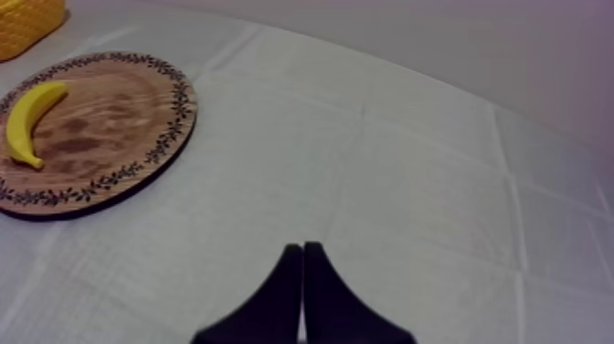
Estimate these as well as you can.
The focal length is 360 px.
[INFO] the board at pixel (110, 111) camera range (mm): 360
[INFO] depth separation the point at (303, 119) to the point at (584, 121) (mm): 142
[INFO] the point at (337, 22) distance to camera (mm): 582
